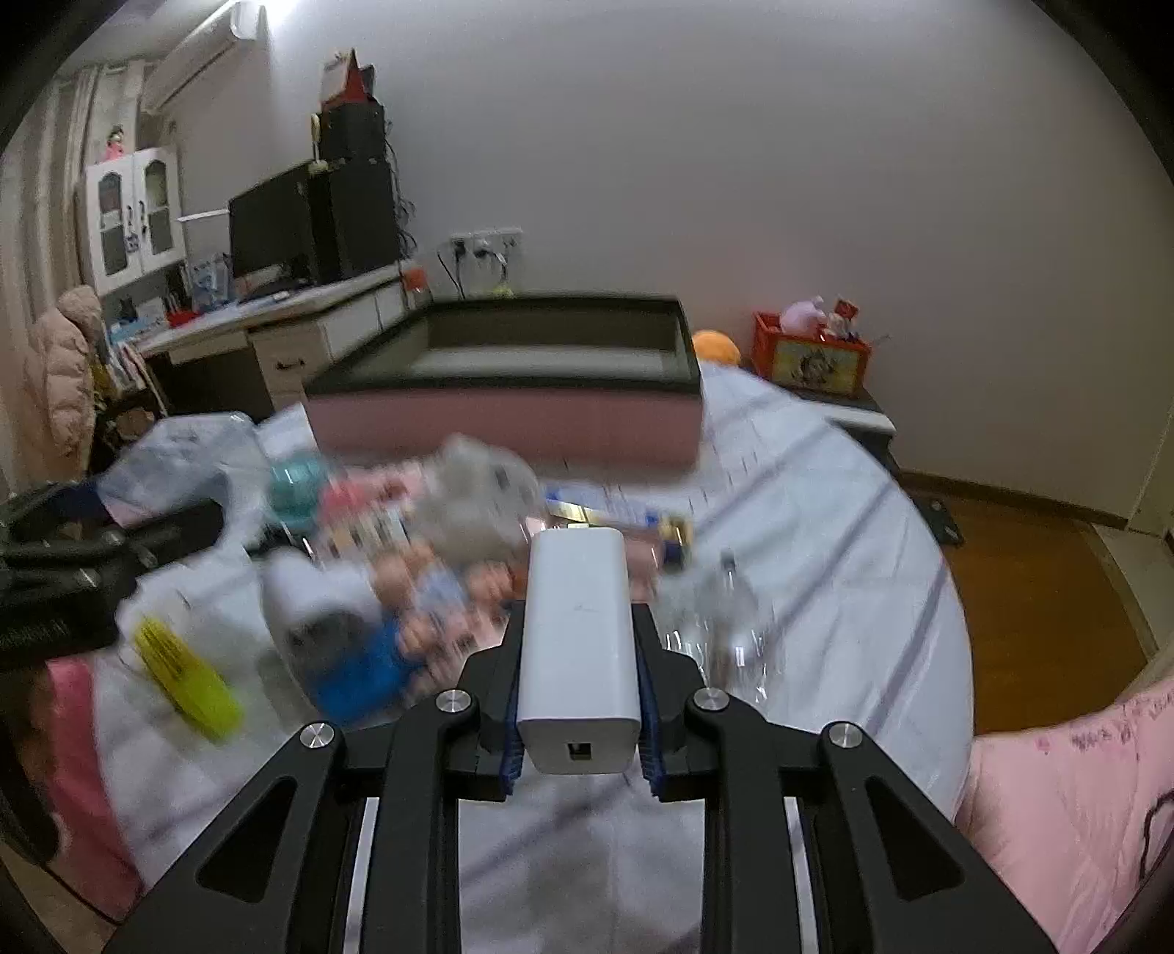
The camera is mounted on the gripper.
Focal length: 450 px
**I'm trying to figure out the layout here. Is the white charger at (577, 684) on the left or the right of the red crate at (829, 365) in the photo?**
left

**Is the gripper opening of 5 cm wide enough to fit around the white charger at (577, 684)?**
Yep.

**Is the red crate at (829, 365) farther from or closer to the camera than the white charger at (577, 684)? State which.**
farther

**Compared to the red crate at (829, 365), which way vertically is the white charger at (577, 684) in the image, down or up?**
down

